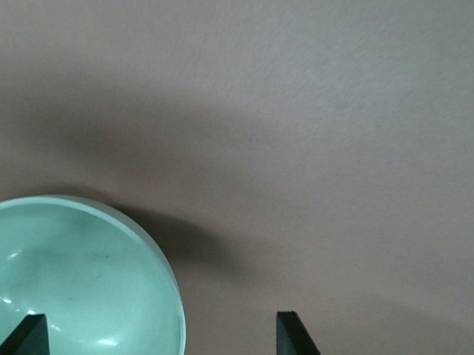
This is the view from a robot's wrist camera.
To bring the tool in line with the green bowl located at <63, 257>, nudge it left.
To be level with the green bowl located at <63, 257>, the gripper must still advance 3 inches.
